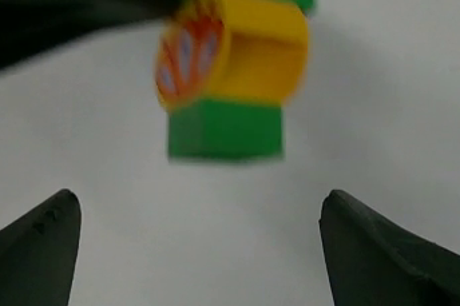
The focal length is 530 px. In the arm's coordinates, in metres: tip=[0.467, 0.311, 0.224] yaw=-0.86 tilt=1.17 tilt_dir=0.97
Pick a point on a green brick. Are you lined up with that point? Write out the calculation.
Green brick: at (214, 130)
Where the gripper would land if lowered straight down: (390, 231)
Gap right in the image: about -0.007 m
Gap up in the image: about 0.026 m
Image right, in the arm's axes = (cos(yaw), sin(yaw)) = (cos(-0.86), sin(-0.86)) = (0.652, -0.758)
Image up, in the arm's axes = (-sin(yaw), cos(yaw)) = (0.758, 0.652)
Move = gap right * image right + gap up * image up = -0.007 * (0.652, -0.758) + 0.026 * (0.758, 0.652) = (0.015, 0.022) m
Target = tip + move = (0.467, 0.311) + (0.015, 0.022) = (0.482, 0.333) m
Distance to move = sqrt(0.015^2 + 0.022^2) = 0.027 m
Lined up (within 0.02 m)? 0.027 >= 0.02, so no
